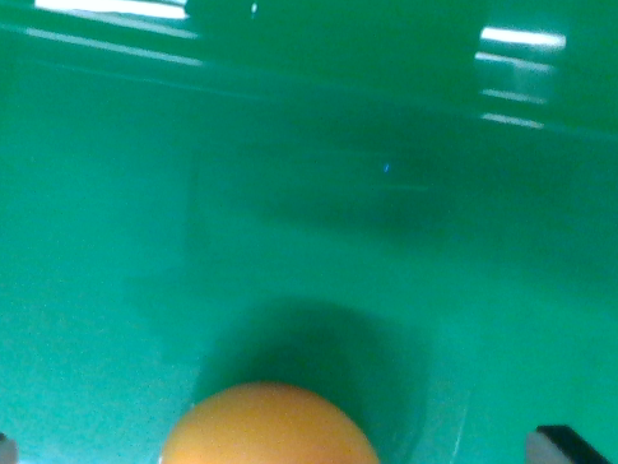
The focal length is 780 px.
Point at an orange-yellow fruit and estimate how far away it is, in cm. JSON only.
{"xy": [255, 422], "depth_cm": 17.7}
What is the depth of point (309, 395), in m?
0.192
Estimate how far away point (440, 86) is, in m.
0.208
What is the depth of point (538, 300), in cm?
21.4
